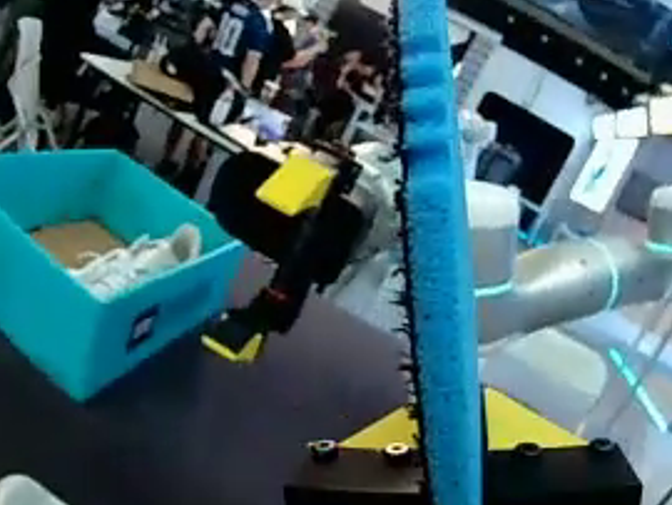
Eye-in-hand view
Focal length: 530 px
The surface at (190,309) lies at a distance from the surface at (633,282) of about 59.2 centimetres.
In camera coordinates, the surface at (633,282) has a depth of 57.8 centimetres.
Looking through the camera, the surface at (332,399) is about 78.2 centimetres away.
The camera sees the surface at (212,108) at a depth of 225.1 centimetres.
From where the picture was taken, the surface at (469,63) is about 640.2 centimetres away.
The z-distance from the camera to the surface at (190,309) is 72.7 centimetres.
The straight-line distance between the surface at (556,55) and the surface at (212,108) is 535.9 centimetres.
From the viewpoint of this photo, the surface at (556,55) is 598.8 centimetres away.
